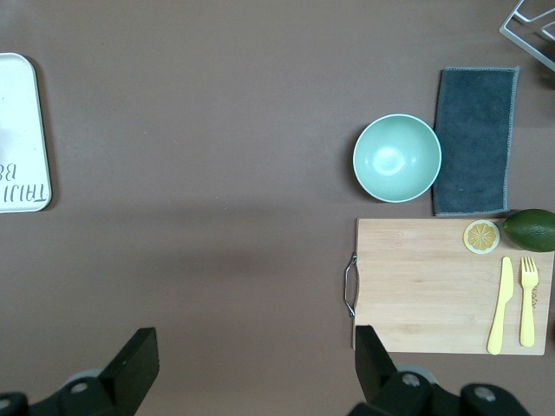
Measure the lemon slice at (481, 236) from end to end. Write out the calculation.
Real span ≈ 6.0 cm
Edge pixels: (463, 236), (499, 236)
Span in pixels = 499 - 463 = 36 px
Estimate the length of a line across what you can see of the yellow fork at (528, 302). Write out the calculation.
Real span ≈ 15.6 cm
Edge pixels: (528, 346), (530, 257)
Span in pixels = sqrt((530 - 528)^2 + (346 - 257)^2) = 89 px
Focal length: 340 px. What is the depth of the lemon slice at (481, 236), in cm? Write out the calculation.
Distance from the camera = focal length * real span / span in pixels = 340 * 6.0 / 36 = 56.7 cm
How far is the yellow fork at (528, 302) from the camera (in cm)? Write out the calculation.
Distance from the camera = focal length * real span / span in pixels = 340 * 15.6 / 89 = 59.6 cm
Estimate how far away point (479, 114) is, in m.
0.543
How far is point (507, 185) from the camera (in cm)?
55.8
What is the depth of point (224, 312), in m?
0.604
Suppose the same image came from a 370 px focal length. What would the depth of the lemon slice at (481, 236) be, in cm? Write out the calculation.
Distance from the camera = focal length * real span / span in pixels = 370 * 6.0 / 36 = 61.7 cm
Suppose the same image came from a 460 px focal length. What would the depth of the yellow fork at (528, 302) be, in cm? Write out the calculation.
Distance from the camera = focal length * real span / span in pixels = 460 * 15.6 / 89 = 80.6 cm
